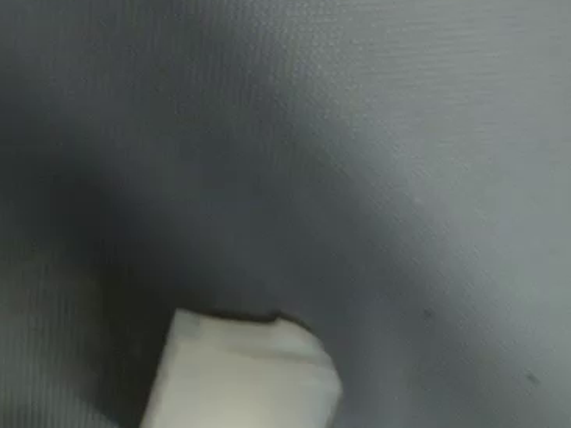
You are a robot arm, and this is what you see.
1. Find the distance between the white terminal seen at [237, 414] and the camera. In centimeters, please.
12.3 centimetres.
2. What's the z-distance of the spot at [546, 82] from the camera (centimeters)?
12.3 centimetres.
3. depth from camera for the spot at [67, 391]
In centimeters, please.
13.3 centimetres.
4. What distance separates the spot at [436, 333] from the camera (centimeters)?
13.4 centimetres.
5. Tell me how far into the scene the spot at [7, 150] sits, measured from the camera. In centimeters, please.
11.9 centimetres.
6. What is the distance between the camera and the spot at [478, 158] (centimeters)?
12.5 centimetres.
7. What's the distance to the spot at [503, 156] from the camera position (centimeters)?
12.6 centimetres.
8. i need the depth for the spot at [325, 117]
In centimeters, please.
12.2 centimetres.
